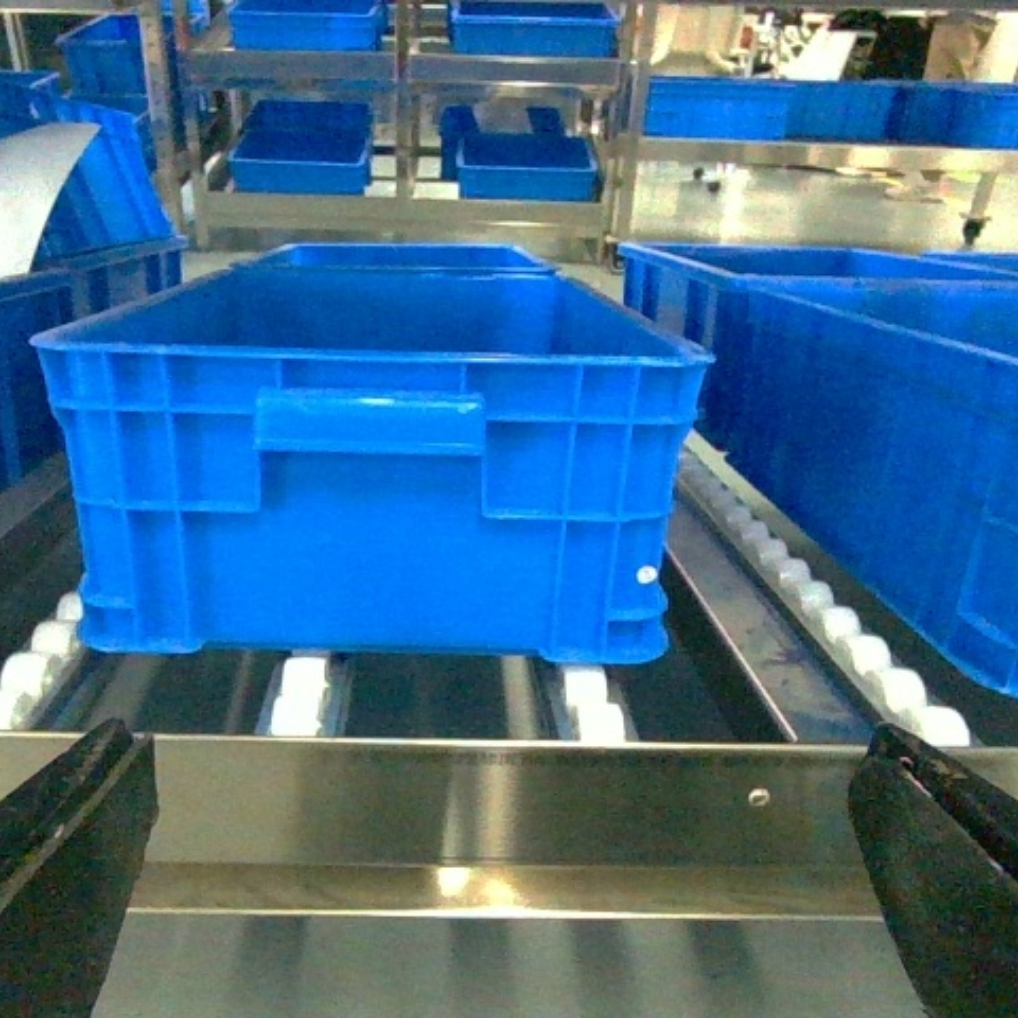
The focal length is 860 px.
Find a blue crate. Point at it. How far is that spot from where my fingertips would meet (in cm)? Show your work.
Where the fingertips would meet: at (506, 722), depth ≈ 10.0 cm
Blue crate: at (367, 457), depth ≈ 40.3 cm
Forward = object depth - fingertip depth = 40.3 - 10.0 = 30.3 cm
Right of the fingertips ≈ -3.9 cm
Down from the fingertips ≈ -5.6 cm
Distance = √(forward² + right² + down²) = √(30.3² + (-3.9)² + (-5.6)²) = 31.1 cm
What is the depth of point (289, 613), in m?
0.440
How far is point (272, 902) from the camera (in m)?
0.388
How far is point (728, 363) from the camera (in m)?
0.793
